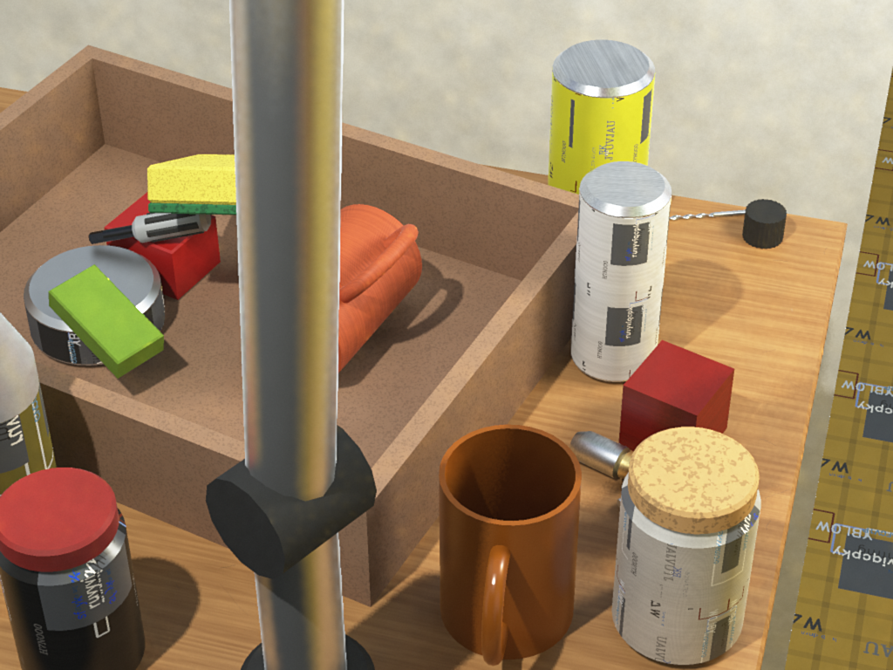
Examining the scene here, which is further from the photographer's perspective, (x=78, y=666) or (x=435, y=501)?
(x=435, y=501)

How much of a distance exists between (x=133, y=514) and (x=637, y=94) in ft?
1.345

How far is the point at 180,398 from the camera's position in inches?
43.96

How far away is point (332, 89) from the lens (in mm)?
664

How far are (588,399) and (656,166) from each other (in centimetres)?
55.7

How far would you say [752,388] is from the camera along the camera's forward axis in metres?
1.125

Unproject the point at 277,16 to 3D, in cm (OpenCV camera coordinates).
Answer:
(-5.8, -10.9, 63.1)

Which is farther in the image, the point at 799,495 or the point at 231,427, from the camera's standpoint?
the point at 799,495

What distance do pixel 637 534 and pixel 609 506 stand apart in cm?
13.9

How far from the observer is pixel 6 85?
5.852ft

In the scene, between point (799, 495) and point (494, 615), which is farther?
point (799, 495)

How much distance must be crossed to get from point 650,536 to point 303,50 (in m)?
0.362

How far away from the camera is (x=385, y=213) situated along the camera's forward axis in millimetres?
1147

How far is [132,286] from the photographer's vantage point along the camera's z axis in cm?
114.3

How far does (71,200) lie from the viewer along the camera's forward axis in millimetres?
1272

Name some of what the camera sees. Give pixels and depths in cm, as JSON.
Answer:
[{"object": "block", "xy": [674, 394], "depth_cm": 105.1}]

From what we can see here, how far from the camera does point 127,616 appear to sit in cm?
92.8

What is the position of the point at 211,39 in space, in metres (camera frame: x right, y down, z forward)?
(-0.215, -0.270, 1.681)
